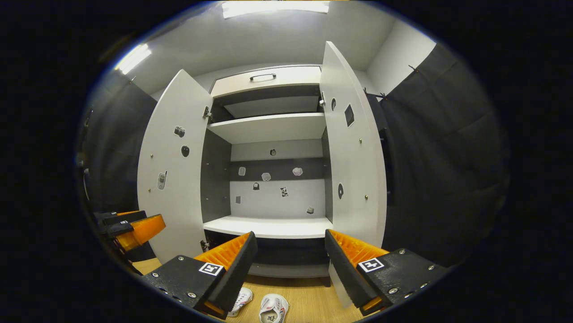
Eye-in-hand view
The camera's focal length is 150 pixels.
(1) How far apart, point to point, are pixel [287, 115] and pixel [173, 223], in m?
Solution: 0.571 m
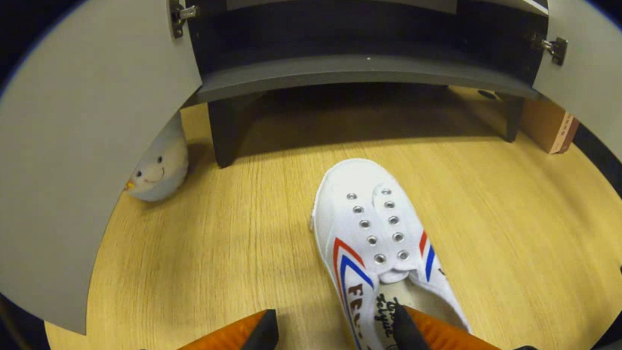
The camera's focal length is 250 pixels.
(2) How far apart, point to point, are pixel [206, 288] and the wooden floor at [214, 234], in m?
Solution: 0.064 m
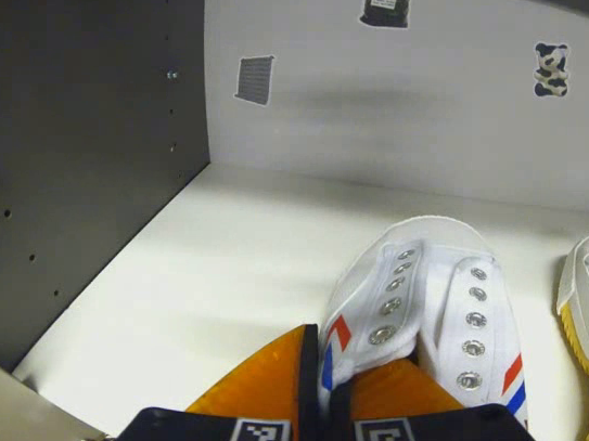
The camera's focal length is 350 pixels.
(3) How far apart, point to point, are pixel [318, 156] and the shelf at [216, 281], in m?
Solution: 0.158 m
